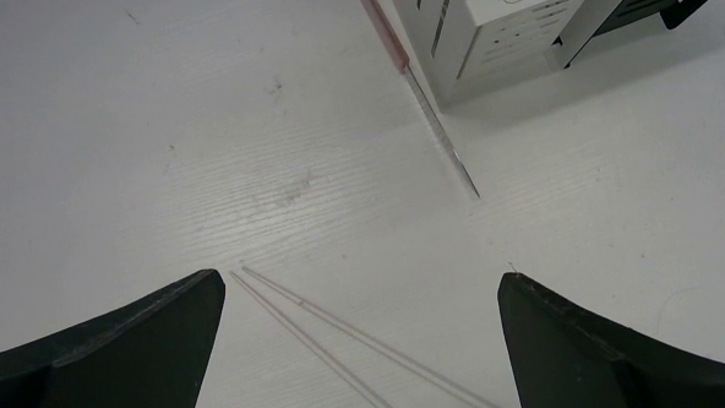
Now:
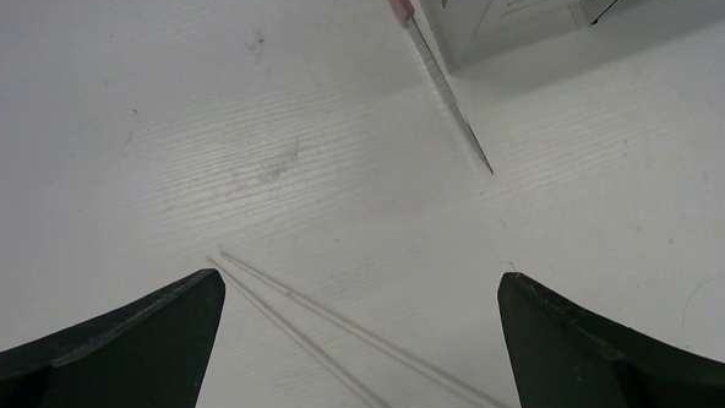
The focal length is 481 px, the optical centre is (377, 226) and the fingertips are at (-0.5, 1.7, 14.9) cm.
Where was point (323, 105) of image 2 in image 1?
[332, 140]
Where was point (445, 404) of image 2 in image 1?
[442, 405]
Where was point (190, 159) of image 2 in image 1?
[217, 187]
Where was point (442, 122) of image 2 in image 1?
[435, 153]
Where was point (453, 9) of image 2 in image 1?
[440, 58]
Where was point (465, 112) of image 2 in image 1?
[455, 144]
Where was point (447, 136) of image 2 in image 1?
[440, 166]
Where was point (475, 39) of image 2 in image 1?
[460, 83]
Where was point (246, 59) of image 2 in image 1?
[267, 102]
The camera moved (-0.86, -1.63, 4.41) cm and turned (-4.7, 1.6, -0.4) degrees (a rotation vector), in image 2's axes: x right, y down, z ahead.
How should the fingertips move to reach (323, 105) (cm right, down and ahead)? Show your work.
In image 1: (332, 140)
Lens distortion: small
Without the rotation = (332, 140) rotated by (4.7, -1.6, 0.4) degrees = (318, 98)
Shift in y = 98 - 105 = -7 px, too small to triangulate
Estimated depth ≈ 32.3 cm
Right of the camera = (x - centre x) * depth / focal length = (323 - 377) * 32.3 / 481 = -3.6 cm
Down from the camera = (y - centre y) * depth / focal length = (105 - 226) * 32.3 / 481 = -8.1 cm
Offset = (right, down, depth) - fingertips = (-3.6, -8.1, 32.3) - (-0.5, 1.7, 14.9) = (-3.1, -9.8, 17.4) cm
If I closed now, would that point be between the fingertips? no
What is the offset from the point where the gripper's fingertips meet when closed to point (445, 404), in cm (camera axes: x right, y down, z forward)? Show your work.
In image 1: (442, 405)
Lens distortion: small
Without the rotation = (442, 405) rotated by (4.7, -1.6, 0.4) degrees = (426, 361)
Shift in y = 361 - 404 = -43 px
Pixels from centre = 361 - 226 = 135 px
Depth = (focal length * move down - pixels from centre * move ahead) / shift = (481 * (-1.63) - 135 * 4.41) / (-43) = (-784.03 - 595.35) / (-43) = -1379.38 / (-43) = 32.1 cm
Right of the camera = (x - centre x) * depth / focal length = (445 - 377) * 32.1 / 481 = 4.5 cm
Down from the camera = (y - centre y) * depth / focal length = (404 - 226) * 32.1 / 481 = 11.9 cm
Offset = (right, down, depth) - fingertips = (4.5, 11.9, 32.1) - (-0.5, 1.7, 14.9) = (5.0, 10.2, 17.2) cm
If I closed now, would that point be between the fingertips? no
